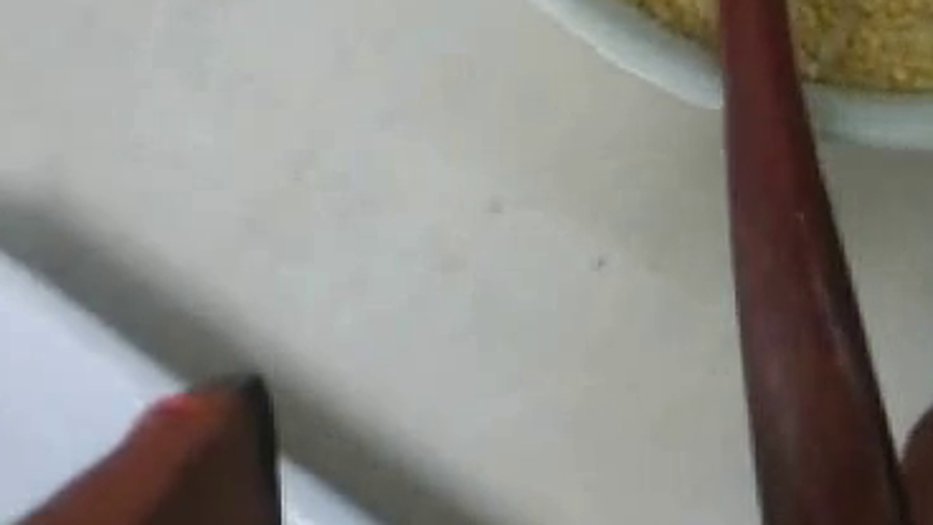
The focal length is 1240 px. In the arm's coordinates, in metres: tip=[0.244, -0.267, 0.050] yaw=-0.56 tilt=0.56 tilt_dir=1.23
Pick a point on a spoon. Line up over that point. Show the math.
Spoon: pixel (789, 270)
Spot straight below the gripper: (661, 436)
Error right in the picture ≈ 0.017 m
Error up in the picture ≈ 0.018 m
Picture right, in the arm's axes = (cos(yaw), sin(yaw)) = (cos(-0.56), sin(-0.56)) = (0.847, -0.531)
Picture up, in the arm's axes = (-sin(yaw), cos(yaw)) = (0.531, 0.847)
Move = error right · picture right + error up · picture up = 0.017 · (0.847, -0.531) + 0.018 · (0.531, 0.847) = (0.024, 0.006) m
New position = tip + move = (0.244, -0.267) + (0.024, 0.006) = (0.268, -0.261) m
Length of the move = √(0.024² + 0.006²) = 0.025 m
Lined up already (within 0.02 m)? 0.025 ≥ 0.02, so no
